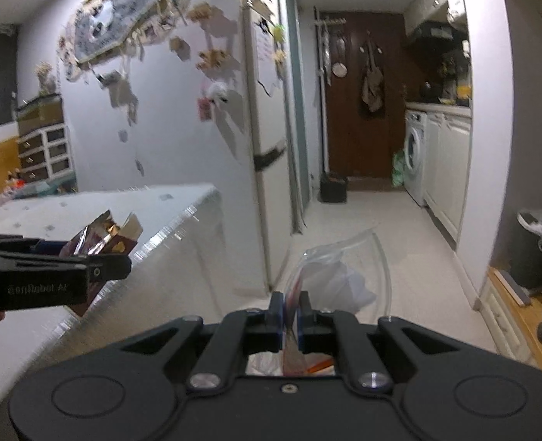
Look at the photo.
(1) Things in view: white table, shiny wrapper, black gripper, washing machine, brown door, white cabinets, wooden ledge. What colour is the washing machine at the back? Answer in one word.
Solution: White
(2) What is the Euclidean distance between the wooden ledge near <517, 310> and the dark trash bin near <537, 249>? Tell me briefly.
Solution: Approximately 0.25 m.
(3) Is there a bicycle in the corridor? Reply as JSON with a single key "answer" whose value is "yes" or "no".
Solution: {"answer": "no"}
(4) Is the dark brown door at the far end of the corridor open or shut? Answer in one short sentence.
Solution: The door is shut.
